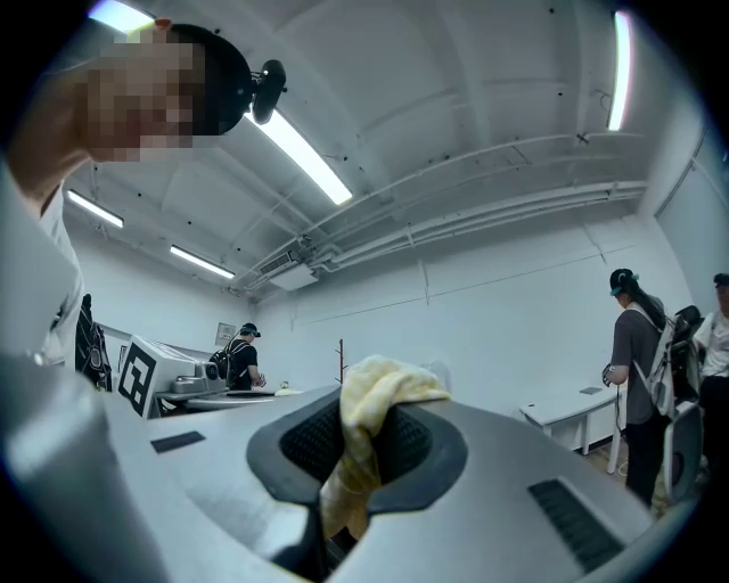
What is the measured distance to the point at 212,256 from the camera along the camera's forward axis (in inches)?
96.91

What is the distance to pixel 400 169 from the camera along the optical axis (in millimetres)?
1980

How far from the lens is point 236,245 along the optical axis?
102.56 inches

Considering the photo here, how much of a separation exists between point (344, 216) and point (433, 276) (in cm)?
156.4

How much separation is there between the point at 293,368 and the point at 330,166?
298.2 centimetres

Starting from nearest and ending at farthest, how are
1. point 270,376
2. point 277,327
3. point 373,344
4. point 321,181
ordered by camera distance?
point 321,181 < point 373,344 < point 270,376 < point 277,327

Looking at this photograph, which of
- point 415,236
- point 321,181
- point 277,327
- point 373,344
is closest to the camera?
point 321,181

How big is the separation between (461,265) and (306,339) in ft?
8.630

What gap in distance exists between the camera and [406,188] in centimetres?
214.0

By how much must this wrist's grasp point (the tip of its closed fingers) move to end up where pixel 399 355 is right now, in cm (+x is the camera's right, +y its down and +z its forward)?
(42.1, 66.6, 188.4)

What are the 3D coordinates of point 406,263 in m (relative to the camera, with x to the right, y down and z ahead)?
(0.586, -0.467, 2.380)

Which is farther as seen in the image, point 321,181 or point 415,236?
point 415,236

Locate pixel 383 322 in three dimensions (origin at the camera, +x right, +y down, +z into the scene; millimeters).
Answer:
(243, 351, 2247)

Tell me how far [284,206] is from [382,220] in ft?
4.831

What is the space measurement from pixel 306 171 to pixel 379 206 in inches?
54.02

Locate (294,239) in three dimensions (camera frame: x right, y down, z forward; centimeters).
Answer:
(-91.2, -73.6, 207.3)

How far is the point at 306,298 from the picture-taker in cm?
320.5

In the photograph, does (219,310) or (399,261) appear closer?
(399,261)

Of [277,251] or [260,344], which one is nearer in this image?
[277,251]

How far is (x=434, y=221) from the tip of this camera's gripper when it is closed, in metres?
1.929

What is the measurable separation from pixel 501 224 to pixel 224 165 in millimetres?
3610

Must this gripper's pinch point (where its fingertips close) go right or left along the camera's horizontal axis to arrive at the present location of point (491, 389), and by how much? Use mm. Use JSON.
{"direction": "right", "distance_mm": 1273}

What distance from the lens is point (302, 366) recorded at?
2690mm

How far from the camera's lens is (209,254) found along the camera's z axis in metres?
2.388

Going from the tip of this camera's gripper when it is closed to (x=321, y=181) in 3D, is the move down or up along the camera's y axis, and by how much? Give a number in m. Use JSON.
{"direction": "up", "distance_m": 1.056}

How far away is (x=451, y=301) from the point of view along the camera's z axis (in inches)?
74.42

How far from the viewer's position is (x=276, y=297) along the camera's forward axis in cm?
383.7
